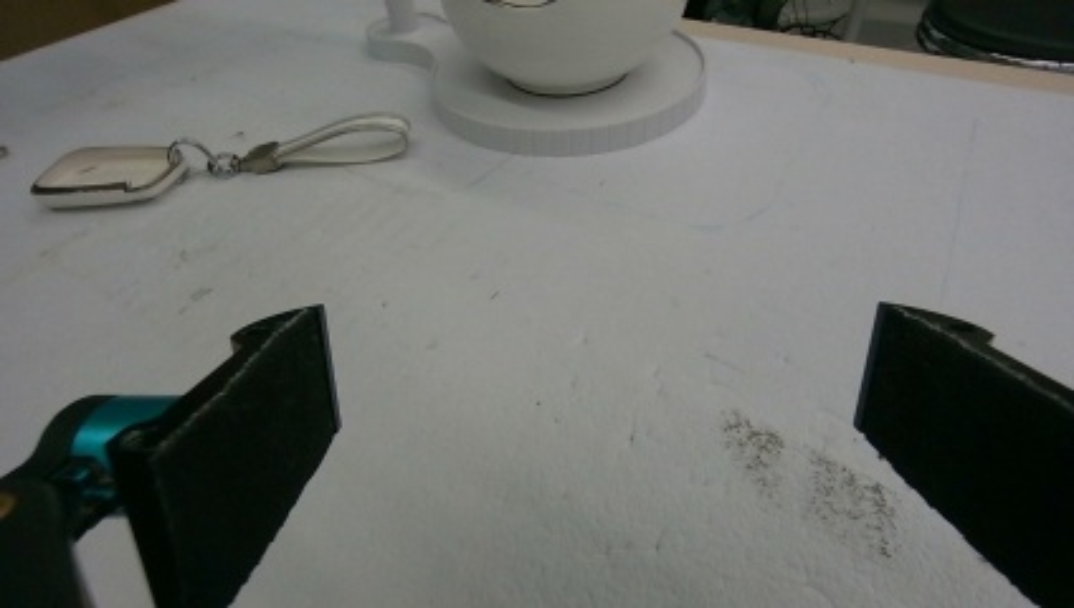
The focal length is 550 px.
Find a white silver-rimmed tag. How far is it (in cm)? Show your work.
Position in the image: (102, 176)
Edge pixels: (39, 177), (178, 177)
Size in the image = 178 - 39 = 139 px
Physical size: about 7.0 cm
Depth = focal length * physical size / size in the image = 550 * 7.0 / 139 = 27.7 cm
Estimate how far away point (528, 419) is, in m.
0.18
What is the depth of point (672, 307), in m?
0.21
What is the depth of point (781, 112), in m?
0.30
